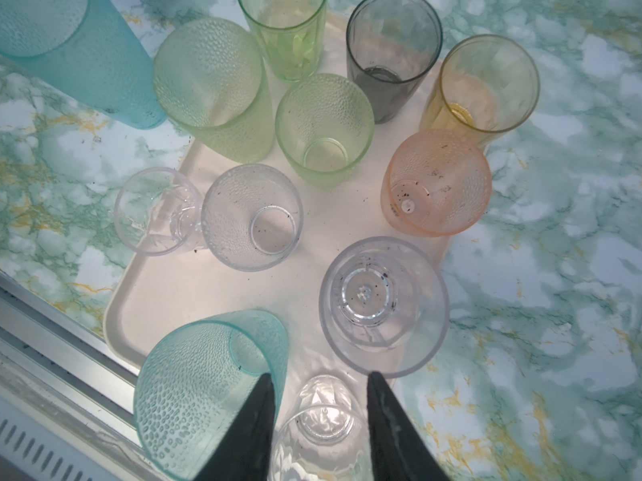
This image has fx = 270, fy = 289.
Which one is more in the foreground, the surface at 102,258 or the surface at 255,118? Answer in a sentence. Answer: In this photo, of the surface at 102,258 and the surface at 255,118, the one closer to the camera is the surface at 255,118.
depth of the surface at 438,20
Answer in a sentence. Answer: The photo places the surface at 438,20 at a depth of 20.3 cm.
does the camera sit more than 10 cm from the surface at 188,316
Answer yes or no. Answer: Yes
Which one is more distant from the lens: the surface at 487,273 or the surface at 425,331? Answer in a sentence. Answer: Of the surface at 487,273 and the surface at 425,331, the one farther from the camera is the surface at 487,273.
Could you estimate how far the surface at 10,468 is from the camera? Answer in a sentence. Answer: The surface at 10,468 appears at a camera distance of 25.6 cm.
